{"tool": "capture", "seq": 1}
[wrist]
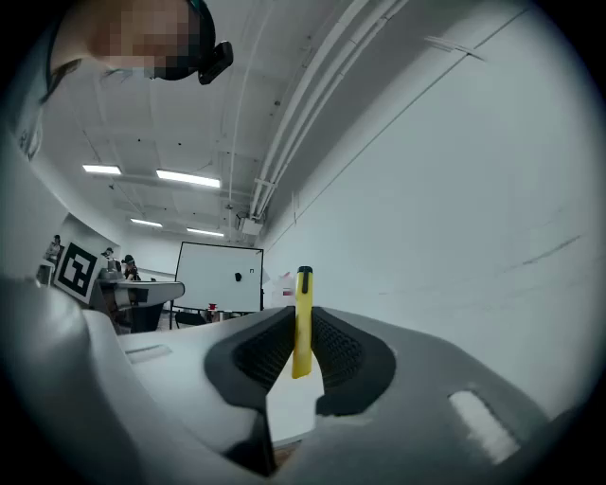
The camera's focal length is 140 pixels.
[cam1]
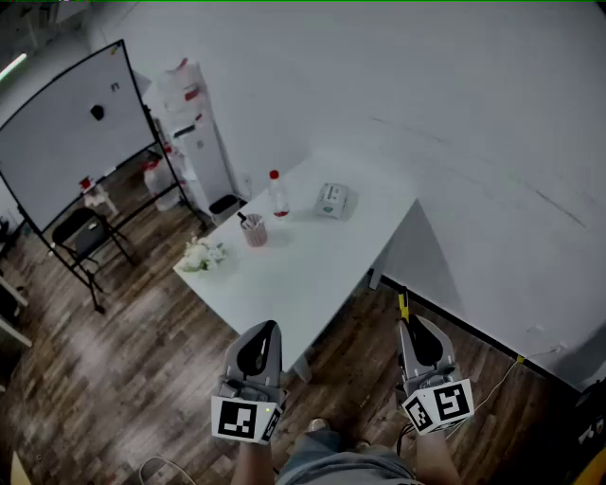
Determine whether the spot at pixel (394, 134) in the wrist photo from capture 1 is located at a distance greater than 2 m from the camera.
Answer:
Nope.
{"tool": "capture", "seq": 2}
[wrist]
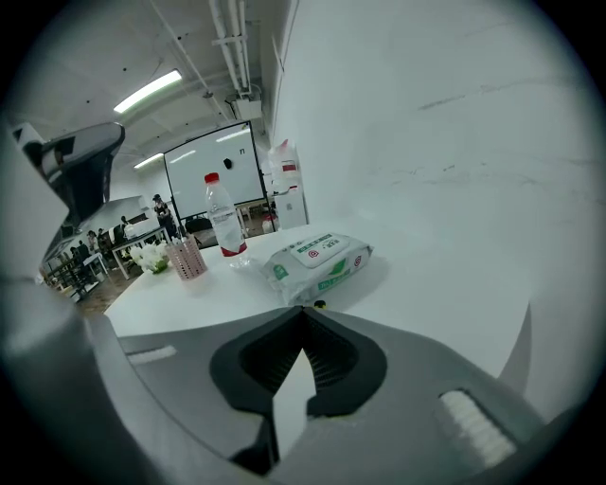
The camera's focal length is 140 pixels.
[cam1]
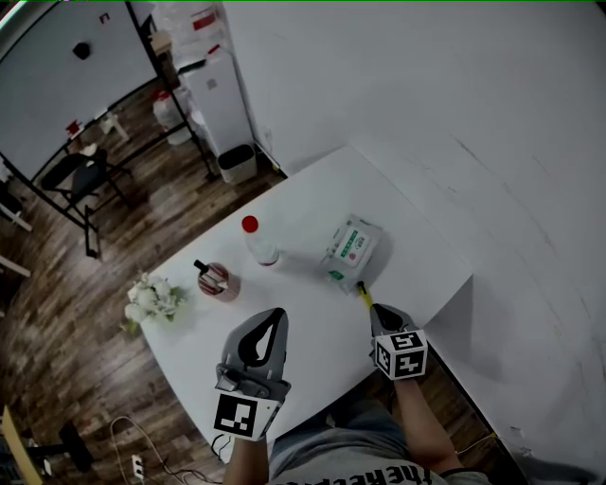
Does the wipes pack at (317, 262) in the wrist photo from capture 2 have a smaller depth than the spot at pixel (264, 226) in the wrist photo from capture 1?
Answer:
Yep.
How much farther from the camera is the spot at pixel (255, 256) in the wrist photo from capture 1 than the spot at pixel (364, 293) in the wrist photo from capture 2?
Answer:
1.76 m.
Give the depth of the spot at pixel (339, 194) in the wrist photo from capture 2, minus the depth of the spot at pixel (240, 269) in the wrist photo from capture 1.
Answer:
-1.14 m.
